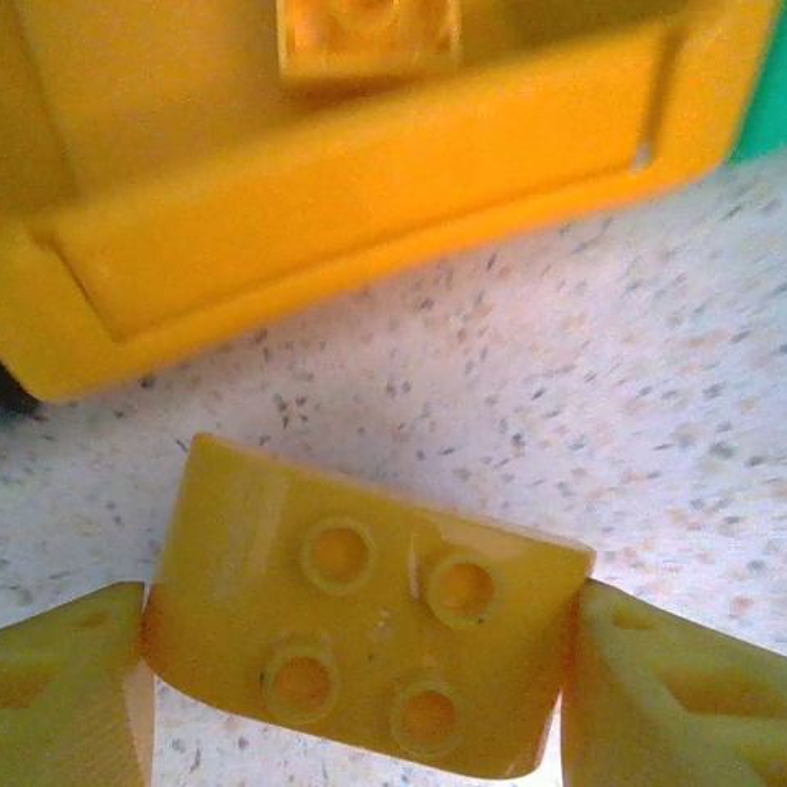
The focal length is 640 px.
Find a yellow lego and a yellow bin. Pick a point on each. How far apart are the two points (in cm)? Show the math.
Yellow lego: at (323, 605), depth ≈ 8.0 cm
Yellow bin: at (127, 110), depth ≈ 12.9 cm
Offset in the image plane ≈ 9.4 cm
Depth offset = 12.9 - 8.0 = 4.9 cm
Total distance = sqrt(offset in the image plane^2 + depth offset^2) = sqrt(9.4^2 + 4.9^2) = 10.6 cm
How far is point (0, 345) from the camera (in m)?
0.09
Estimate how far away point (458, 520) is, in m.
0.08
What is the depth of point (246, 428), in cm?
13.0
